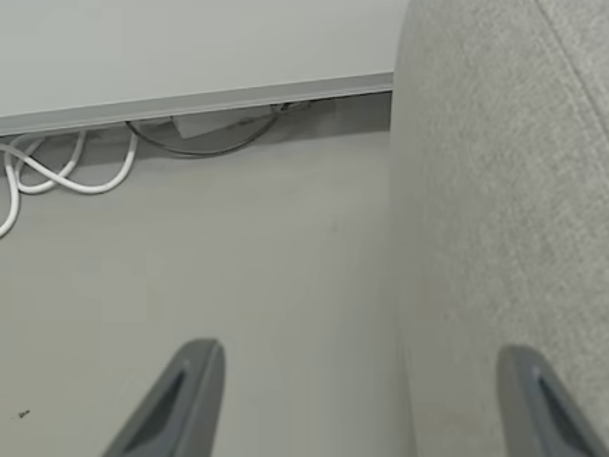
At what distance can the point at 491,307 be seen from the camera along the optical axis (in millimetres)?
189

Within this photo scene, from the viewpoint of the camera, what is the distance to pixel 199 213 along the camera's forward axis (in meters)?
0.69

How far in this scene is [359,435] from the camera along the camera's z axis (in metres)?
0.49

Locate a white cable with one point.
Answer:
(4, 201)

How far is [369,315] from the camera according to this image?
0.57m

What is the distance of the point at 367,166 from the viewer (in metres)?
0.72

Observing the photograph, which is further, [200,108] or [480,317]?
[200,108]

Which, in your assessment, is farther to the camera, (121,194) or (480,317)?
(121,194)

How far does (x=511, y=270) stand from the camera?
0.18 metres

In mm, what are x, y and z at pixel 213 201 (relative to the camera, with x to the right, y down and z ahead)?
(-91, -24, 703)

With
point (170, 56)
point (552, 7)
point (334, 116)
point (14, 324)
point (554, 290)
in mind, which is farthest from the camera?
point (334, 116)

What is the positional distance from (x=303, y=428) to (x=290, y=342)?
0.08m

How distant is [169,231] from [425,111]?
435mm

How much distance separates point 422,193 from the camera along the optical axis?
27.2 cm

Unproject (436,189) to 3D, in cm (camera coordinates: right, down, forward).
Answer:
(4.9, -1.4, 25.6)

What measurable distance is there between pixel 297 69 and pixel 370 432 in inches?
14.35

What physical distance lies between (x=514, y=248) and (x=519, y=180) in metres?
0.02

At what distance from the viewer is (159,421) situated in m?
0.09
